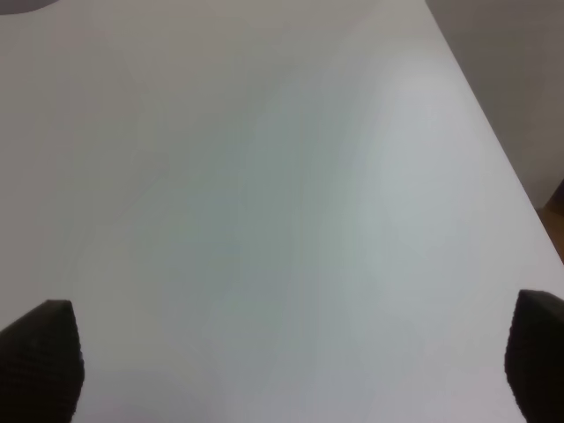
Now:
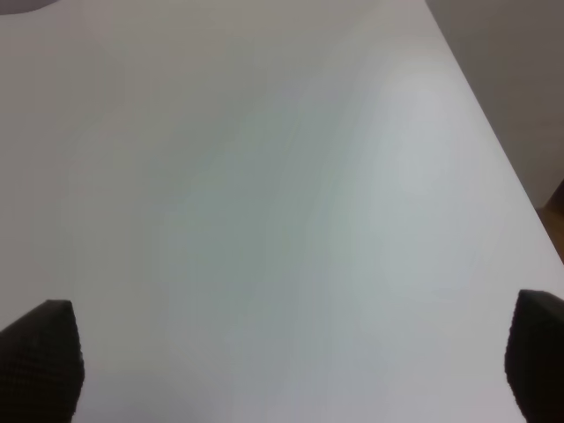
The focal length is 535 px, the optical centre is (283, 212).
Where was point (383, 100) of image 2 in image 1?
[384, 100]
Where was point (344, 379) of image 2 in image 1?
[344, 379]
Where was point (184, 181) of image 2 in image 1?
[184, 181]
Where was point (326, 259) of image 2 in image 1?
[326, 259]
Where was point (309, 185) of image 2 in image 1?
[309, 185]
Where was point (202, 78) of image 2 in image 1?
[202, 79]
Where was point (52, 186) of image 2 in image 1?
[52, 186]
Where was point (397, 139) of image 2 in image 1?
[398, 140]
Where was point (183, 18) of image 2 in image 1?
[184, 18]
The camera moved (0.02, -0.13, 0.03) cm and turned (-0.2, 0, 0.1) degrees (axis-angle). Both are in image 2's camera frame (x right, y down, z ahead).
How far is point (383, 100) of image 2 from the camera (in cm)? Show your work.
In image 1: (384, 100)
Lens distortion: small
Without the rotation = (384, 100) rotated by (0.2, 0, -0.1) degrees = (384, 98)
Shift in y = 98 - 100 = -2 px, too small to triangulate
Depth by eye ≈ 58.5 cm
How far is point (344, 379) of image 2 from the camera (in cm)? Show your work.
In image 1: (344, 379)
Lens distortion: small
Without the rotation = (344, 379) rotated by (0.2, 0, -0.1) degrees = (344, 377)
Shift in y = 377 - 379 = -2 px, too small to triangulate
Depth by eye ≈ 38.4 cm
